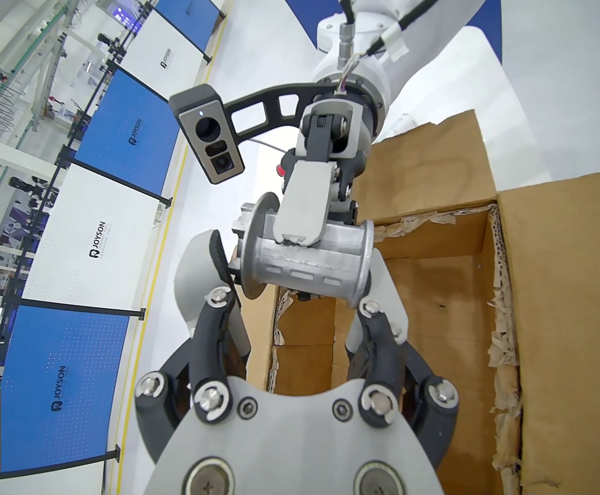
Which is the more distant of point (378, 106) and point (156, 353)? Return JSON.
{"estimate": "point (156, 353)"}
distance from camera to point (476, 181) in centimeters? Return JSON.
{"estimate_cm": 19.0}
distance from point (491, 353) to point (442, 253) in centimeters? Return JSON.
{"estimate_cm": 16.6}
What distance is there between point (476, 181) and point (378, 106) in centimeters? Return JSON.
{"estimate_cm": 10.8}
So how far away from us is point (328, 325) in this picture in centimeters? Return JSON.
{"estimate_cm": 37.4}
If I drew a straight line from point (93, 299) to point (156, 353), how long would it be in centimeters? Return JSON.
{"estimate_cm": 86.8}
